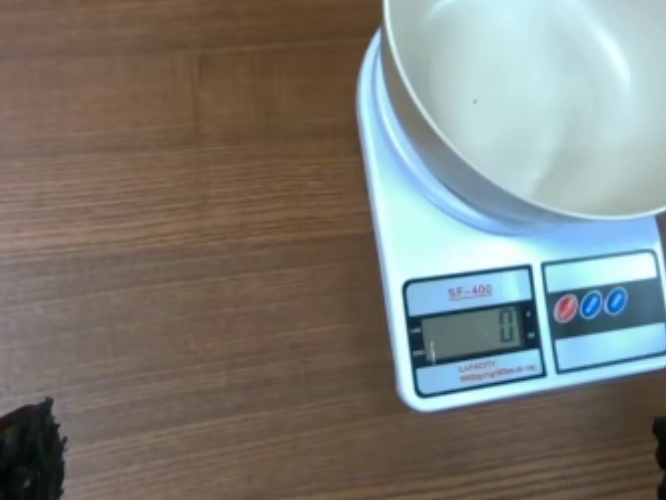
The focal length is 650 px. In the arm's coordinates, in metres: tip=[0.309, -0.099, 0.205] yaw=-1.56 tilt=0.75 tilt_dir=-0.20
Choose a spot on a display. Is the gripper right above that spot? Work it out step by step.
Display: pixel (469, 333)
Spot straight below the gripper: (281, 414)
Offset right in the image ≈ 0.086 m
Offset up in the image ≈ 0.038 m
Image right, in the arm's axes = (cos(yaw), sin(yaw)) = (cos(-1.56), sin(-1.56)) = (0.011, -1.000)
Image up, in the arm's axes = (-sin(yaw), cos(yaw)) = (1.000, 0.011)
Move = offset right · image right + offset up · image up = 0.086 · (0.011, -1.000) + 0.038 · (1.000, 0.011) = (0.039, -0.086) m
Goal = tip + move = (0.309, -0.099) + (0.039, -0.086) = (0.348, -0.185) m
Distance to move = √(0.039² + (-0.086)²) = 0.094 m
Lined up (within 0.02 m)? 0.094 ≥ 0.02, so no
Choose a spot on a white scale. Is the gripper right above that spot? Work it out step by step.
White scale: pixel (527, 307)
Spot straight below the gripper: (281, 414)
Offset right in the image ≈ 0.117 m
Offset up in the image ≈ 0.052 m
Image right, in the arm's axes = (cos(yaw), sin(yaw)) = (cos(-1.56), sin(-1.56)) = (0.011, -1.000)
Image up, in the arm's axes = (-sin(yaw), cos(yaw)) = (1.000, 0.011)
Move = offset right · image right + offset up · image up = 0.117 · (0.011, -1.000) + 0.052 · (1.000, 0.011) = (0.053, -0.116) m
Goal = tip + move = (0.309, -0.099) + (0.053, -0.116) = (0.362, -0.215) m
Distance to move = √(0.053² + (-0.116)²) = 0.128 m
Lined up (within 0.02 m)? 0.128 ≥ 0.02, so no
